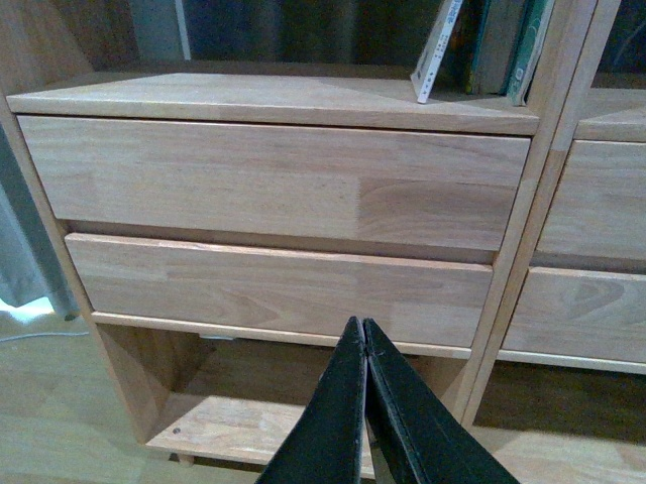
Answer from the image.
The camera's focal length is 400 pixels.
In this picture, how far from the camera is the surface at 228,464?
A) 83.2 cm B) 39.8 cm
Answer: A
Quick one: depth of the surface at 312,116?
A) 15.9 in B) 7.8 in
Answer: A
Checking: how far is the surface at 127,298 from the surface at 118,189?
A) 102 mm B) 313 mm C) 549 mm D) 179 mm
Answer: D
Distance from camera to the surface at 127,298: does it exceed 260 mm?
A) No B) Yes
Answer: B
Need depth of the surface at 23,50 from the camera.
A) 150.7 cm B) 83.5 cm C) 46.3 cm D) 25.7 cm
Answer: C
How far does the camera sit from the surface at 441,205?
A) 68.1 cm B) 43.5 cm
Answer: B
